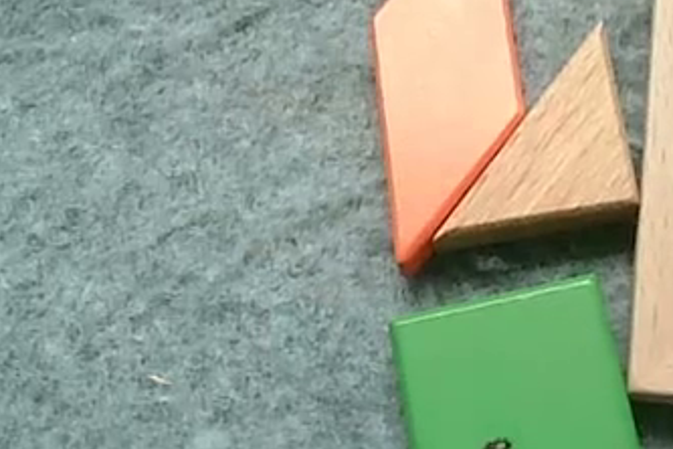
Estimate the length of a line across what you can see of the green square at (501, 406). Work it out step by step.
Actual span ≈ 3.5 cm
Edge pixels: (405, 427), (625, 380)
Apparent span = √((625 − 405)² + (427 − 380)²) = 225 px
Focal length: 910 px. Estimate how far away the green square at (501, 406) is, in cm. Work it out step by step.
Distance from the camera = focal length × actual span ÷ apparent span = 910 × 3.5 ÷ 225 = 14.2 cm
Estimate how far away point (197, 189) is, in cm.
17.8
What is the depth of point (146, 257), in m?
0.177
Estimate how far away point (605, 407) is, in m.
0.142
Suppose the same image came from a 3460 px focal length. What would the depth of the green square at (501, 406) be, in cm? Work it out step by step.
Distance from the camera = focal length × actual span ÷ apparent span = 3460 × 3.5 ÷ 225 = 53.8 cm
